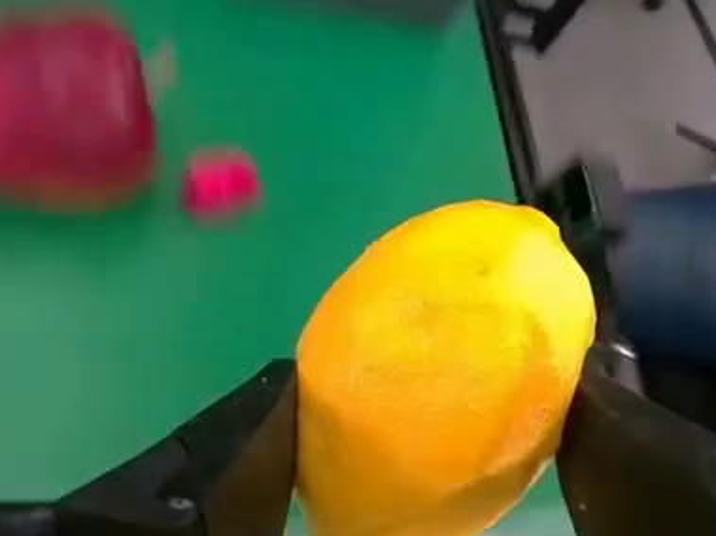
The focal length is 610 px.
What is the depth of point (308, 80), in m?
0.363
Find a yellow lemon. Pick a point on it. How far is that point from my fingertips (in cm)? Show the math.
Where the fingertips would meet: at (409, 392), depth ≈ 11.0 cm
Yellow lemon: at (450, 333), depth ≈ 9.3 cm
Ahead = object depth − fingertip depth = 9.3 − 11.0 = -1.7 cm
Right of the fingertips ≈ 0.5 cm
Down from the fingertips ≈ -1.2 cm
Straight-line distance = √(ahead² + right² + down²) = √((-1.7)² + 0.5² + (-1.2)²) = 2.1 cm
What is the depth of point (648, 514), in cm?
6.9
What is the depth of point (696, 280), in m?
0.622
